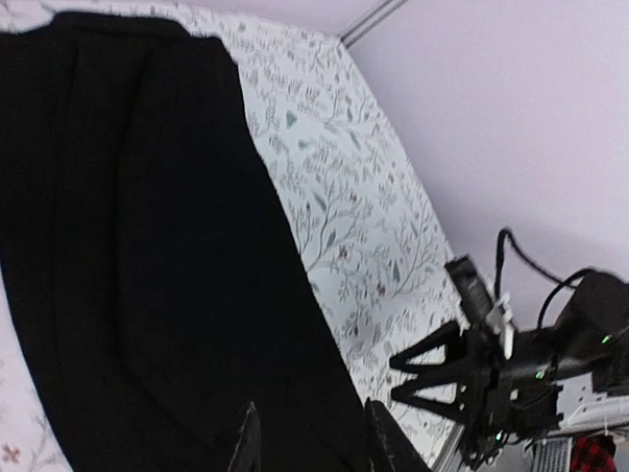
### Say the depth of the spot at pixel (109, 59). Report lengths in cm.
27.5 cm

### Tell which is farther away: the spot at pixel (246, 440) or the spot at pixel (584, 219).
the spot at pixel (584, 219)

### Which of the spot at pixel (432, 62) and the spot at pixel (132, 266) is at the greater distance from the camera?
the spot at pixel (432, 62)

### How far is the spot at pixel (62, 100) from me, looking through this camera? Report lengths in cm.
23.3 cm

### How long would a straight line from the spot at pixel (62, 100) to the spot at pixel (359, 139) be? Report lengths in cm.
42.4 cm

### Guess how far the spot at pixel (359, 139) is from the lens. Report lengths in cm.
54.6 cm

